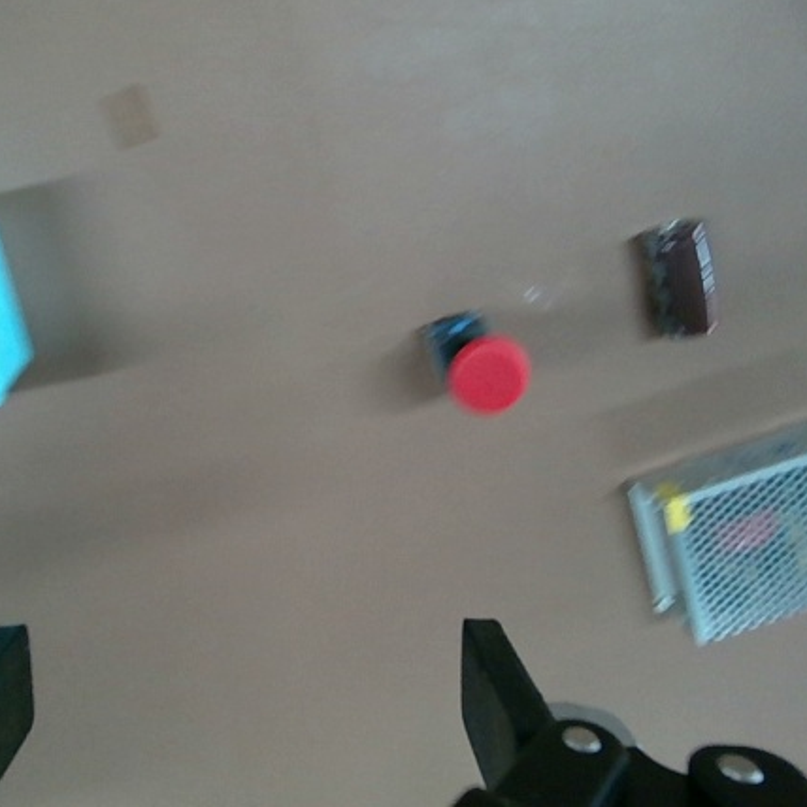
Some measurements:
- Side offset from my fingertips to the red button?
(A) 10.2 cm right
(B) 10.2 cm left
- (A)
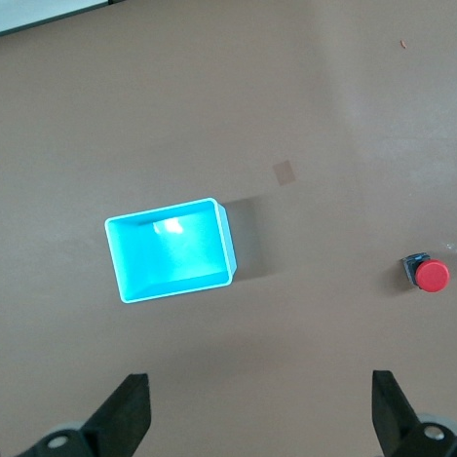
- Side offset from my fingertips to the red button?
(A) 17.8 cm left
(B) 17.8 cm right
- (B)
